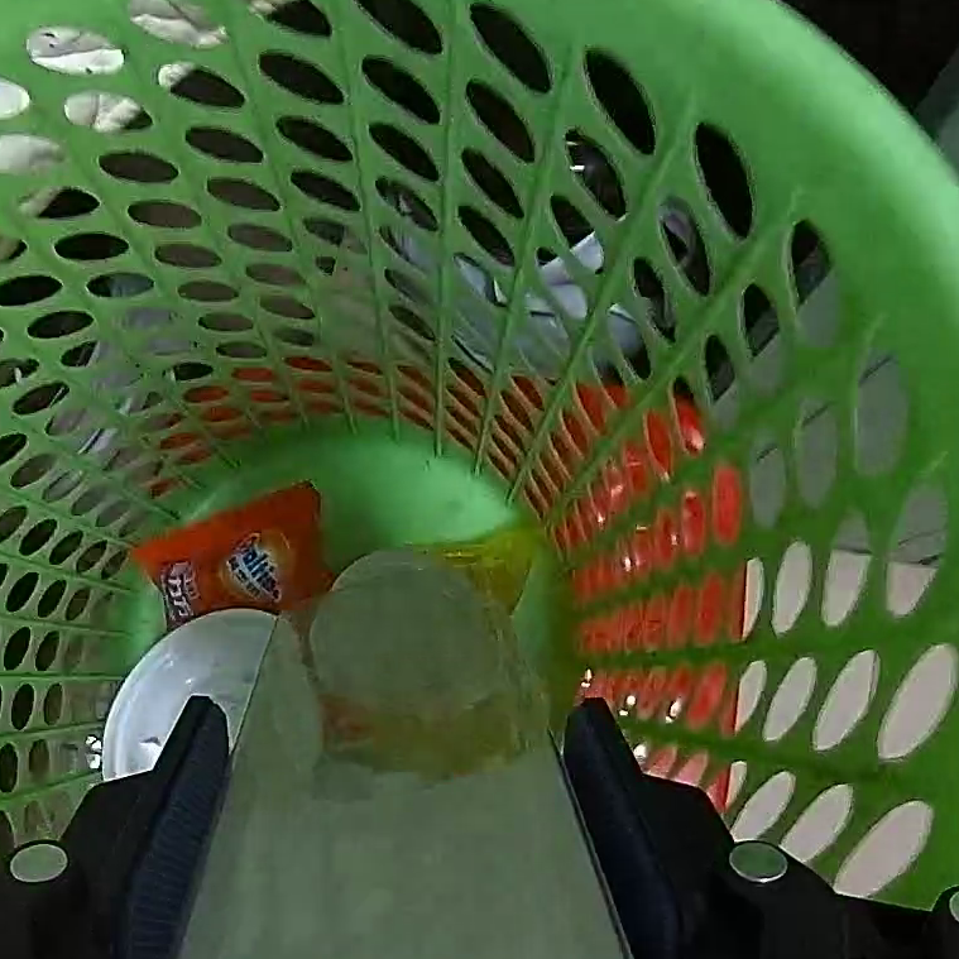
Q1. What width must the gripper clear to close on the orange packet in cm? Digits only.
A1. 3.9

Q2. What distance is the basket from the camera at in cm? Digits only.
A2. 17.5

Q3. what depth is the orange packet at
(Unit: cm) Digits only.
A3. 28.9

